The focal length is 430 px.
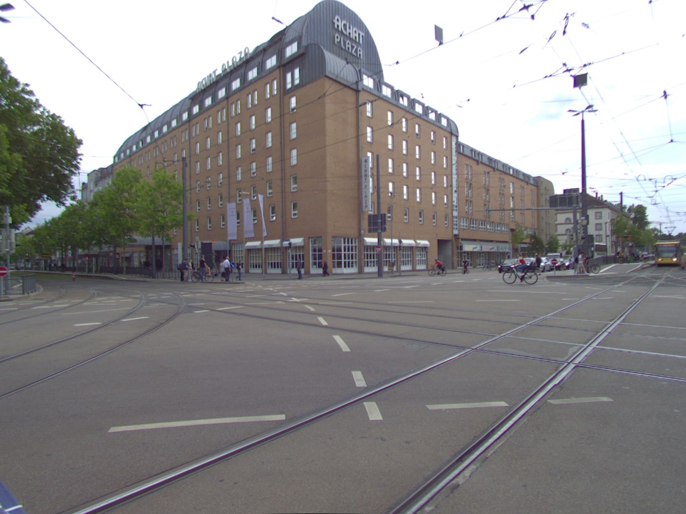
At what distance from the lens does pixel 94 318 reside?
456 inches

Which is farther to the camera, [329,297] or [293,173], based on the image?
[293,173]

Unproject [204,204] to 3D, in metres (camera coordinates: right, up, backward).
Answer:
(-19.81, 7.36, -59.96)

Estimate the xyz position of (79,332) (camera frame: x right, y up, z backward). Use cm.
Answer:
(-588, -163, -925)

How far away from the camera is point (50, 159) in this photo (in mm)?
43265

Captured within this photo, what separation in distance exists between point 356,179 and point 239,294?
95.4 ft

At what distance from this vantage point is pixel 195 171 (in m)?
62.1

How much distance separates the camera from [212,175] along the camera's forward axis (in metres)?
58.3

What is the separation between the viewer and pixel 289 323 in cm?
1000

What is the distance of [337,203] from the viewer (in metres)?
43.2

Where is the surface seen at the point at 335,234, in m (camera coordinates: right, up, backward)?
(-0.83, 2.16, -42.85)

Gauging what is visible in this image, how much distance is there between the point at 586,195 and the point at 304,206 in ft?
85.8

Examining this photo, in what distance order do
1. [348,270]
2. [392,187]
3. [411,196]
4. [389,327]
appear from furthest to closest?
[411,196] → [392,187] → [348,270] → [389,327]

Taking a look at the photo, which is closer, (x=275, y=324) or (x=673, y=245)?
(x=275, y=324)

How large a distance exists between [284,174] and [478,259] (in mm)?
41700

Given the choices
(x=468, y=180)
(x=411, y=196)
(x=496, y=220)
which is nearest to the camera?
(x=411, y=196)

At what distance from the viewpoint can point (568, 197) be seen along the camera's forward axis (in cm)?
3586

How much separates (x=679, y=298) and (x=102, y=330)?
676 inches

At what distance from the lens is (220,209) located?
5667 cm

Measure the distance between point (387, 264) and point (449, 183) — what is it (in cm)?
2068

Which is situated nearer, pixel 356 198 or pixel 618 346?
pixel 618 346

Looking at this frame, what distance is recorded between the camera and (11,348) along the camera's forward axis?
7.43m

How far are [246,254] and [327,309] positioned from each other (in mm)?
40595
